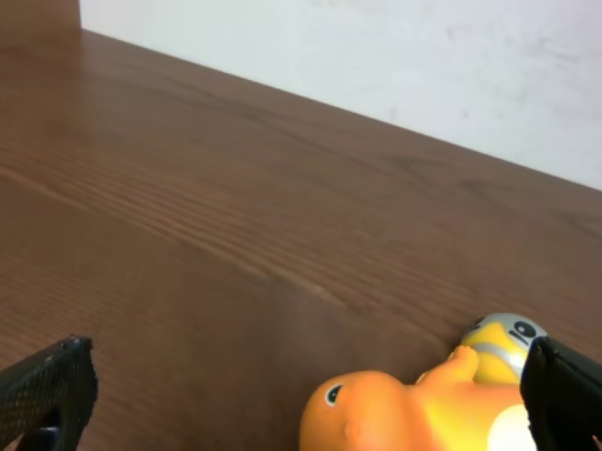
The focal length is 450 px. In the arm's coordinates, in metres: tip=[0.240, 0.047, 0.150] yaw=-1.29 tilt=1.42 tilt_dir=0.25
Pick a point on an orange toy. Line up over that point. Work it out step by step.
Orange toy: pixel (372, 414)
Where the gripper would land: below the picture
Offset right in the picture ≈ 0.053 m
Offset up in the picture ≈ 0.049 m
Picture right, in the arm's axes = (cos(yaw), sin(yaw)) = (cos(-1.29), sin(-1.29)) = (0.277, -0.961)
Picture up, in the arm's axes = (-sin(yaw), cos(yaw)) = (0.961, 0.277)
Move = offset right × picture right + offset up × picture up = 0.053 × (0.277, -0.961) + 0.049 × (0.961, 0.277) = (0.062, -0.037) m
Target = tip + move = (0.240, 0.047) + (0.062, -0.037) = (0.302, 0.010) m
Length of the move = √(0.062² + (-0.037)²) = 0.072 m
Already lined up (within 0.02 m)? 0.072 ≥ 0.02, so no
